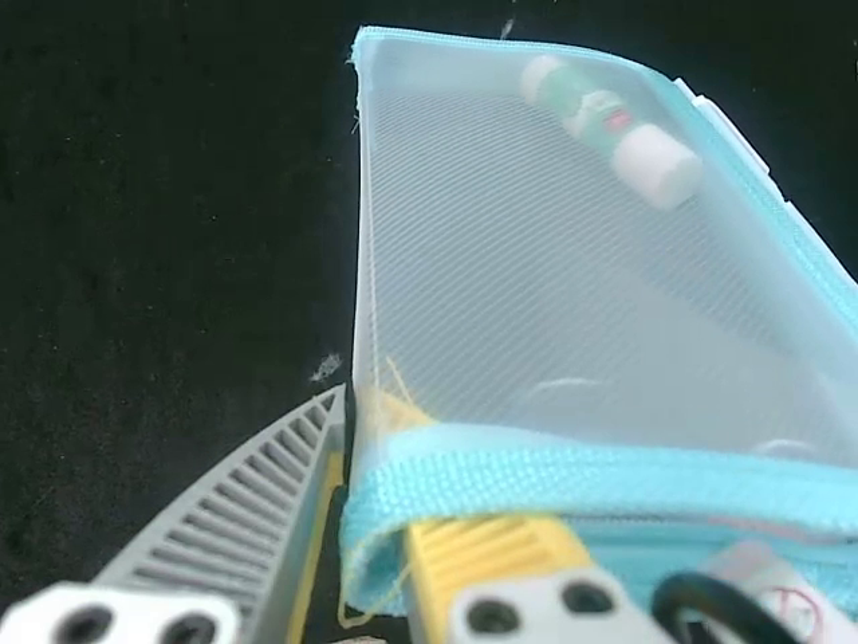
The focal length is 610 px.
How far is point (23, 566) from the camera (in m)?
0.26
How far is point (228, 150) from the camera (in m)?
0.25
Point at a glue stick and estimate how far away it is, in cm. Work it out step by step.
Position in the image: (650, 161)
Endpoints: (529, 63), (692, 194)
Apparent span = sqrt((692 - 529)^2 + (194 - 63)^2) = 209 px
Real span: about 7.9 cm
Depth = focal length * real span / apparent span = 610 * 7.9 / 209 = 23.1 cm
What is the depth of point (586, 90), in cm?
23.2
